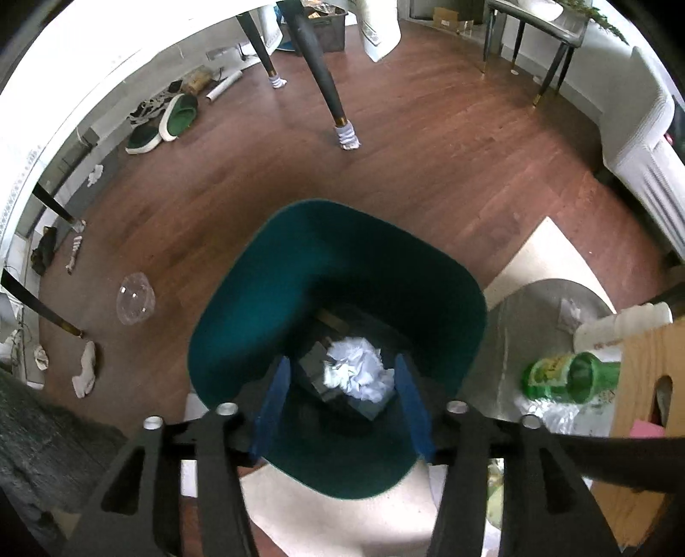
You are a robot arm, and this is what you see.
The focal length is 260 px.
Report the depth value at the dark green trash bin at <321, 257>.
Relative to the camera, the dark green trash bin at <321, 257> sits at a depth of 339 mm.
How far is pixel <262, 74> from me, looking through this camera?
From where the picture was taken, pixel <262, 74> is about 867 mm away.
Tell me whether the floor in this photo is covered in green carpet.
No, it's reddish-brown wood-look flooring.
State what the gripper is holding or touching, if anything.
The gripper appears to be holding a crumpled white piece of paper or tissue.
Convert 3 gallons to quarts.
12 quarts
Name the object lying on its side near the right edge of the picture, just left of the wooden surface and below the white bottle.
It is a bright green can-shaped container.
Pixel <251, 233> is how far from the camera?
Relative to the camera, pixel <251, 233> sits at a depth of 578 mm.
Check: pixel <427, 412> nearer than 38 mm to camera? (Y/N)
N
